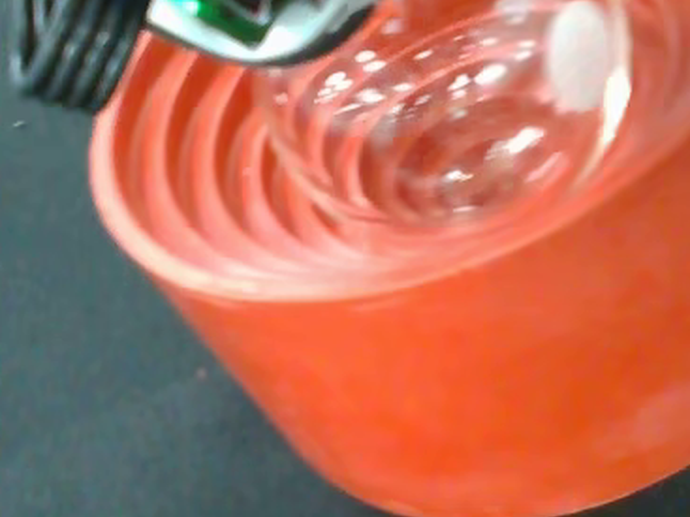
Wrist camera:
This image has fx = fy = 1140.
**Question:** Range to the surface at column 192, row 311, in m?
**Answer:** About 0.139 m.

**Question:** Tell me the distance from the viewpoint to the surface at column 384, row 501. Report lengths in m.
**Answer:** About 0.157 m.

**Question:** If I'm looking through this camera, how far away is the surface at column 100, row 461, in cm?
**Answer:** About 19.1 cm.

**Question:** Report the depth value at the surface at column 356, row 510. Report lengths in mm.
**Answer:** About 164 mm.

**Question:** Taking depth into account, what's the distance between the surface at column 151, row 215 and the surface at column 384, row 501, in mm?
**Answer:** About 50 mm.

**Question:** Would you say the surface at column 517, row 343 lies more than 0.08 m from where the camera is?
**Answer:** Yes.

